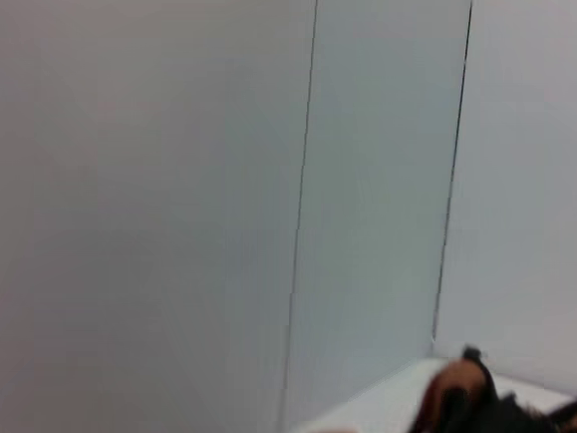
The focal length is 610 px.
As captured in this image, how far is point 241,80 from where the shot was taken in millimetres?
532

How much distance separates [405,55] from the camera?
2.515ft

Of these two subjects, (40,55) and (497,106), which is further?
(497,106)

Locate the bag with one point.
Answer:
(502, 423)

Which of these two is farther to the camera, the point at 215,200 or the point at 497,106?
the point at 497,106

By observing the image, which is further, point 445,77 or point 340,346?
point 445,77

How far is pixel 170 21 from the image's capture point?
18.18 inches

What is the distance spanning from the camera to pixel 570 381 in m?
0.870

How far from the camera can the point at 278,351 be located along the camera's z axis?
637 millimetres

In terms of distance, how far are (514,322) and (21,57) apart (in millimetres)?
771

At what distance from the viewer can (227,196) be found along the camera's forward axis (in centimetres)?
53.9

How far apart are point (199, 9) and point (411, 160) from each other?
0.420 meters

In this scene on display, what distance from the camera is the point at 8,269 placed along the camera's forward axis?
0.386 metres

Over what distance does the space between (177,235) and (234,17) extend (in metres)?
0.191

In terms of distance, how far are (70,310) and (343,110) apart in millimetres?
373

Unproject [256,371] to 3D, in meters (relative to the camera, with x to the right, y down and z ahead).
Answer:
(-0.032, 0.156, 0.612)

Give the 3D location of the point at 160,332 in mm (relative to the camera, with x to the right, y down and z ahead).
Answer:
(-105, 95, 499)

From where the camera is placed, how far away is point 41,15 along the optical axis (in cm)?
38.0
